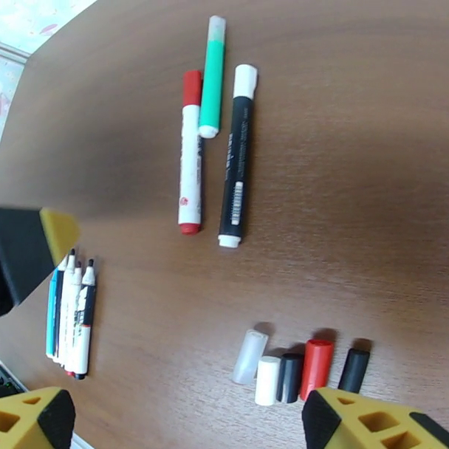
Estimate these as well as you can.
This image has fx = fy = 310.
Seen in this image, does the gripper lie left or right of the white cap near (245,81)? left
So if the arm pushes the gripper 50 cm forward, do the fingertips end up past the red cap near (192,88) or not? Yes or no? yes
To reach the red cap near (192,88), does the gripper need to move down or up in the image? up
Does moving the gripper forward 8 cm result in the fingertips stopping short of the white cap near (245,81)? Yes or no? yes
